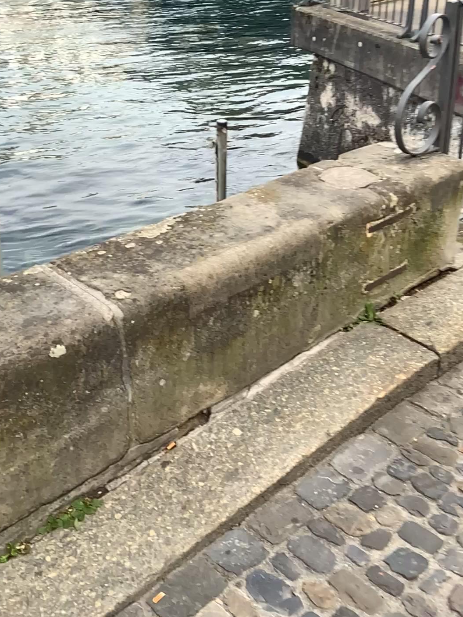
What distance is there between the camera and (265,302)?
87.9 inches

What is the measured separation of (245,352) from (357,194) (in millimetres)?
755

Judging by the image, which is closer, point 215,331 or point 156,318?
point 156,318

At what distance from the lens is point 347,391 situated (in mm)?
2337

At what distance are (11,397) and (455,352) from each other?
1521 mm

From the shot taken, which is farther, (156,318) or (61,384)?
(156,318)

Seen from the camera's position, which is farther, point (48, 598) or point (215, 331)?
point (215, 331)

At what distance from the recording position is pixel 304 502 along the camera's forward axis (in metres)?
2.02

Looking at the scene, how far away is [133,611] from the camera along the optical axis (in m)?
1.73

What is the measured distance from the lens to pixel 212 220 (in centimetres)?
231

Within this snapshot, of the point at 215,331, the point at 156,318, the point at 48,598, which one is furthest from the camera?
the point at 215,331

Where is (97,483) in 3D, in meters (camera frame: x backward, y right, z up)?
(-2.02, -0.38, -0.50)

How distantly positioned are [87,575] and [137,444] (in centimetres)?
42

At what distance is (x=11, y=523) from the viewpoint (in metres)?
1.85

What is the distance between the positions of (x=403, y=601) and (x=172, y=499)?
0.65 metres

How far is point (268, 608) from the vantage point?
1721 mm

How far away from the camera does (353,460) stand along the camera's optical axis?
2.15 m

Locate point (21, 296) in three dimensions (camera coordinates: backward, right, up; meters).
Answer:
(-1.89, -0.57, 0.03)

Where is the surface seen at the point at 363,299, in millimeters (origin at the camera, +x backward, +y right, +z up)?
(-2597, 488, 34)

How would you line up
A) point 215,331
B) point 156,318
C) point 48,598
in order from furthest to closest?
point 215,331 → point 156,318 → point 48,598

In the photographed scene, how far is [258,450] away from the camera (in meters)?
2.14

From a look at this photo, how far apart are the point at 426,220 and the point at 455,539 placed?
1.18 m

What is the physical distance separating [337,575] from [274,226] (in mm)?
1059
